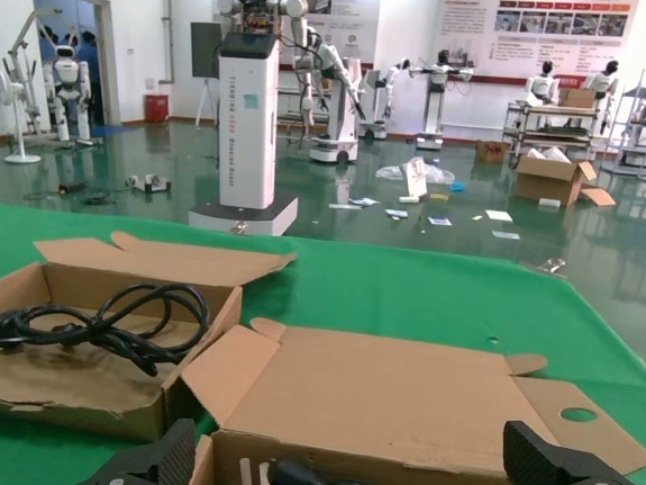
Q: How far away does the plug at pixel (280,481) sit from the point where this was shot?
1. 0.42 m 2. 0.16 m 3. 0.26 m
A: 3.
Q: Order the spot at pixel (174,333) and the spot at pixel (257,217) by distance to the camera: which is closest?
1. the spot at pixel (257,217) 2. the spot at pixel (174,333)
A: 2.
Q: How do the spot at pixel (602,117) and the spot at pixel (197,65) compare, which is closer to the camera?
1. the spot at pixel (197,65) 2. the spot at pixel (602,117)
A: 2.
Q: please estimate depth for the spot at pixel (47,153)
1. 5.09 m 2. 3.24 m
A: 1.
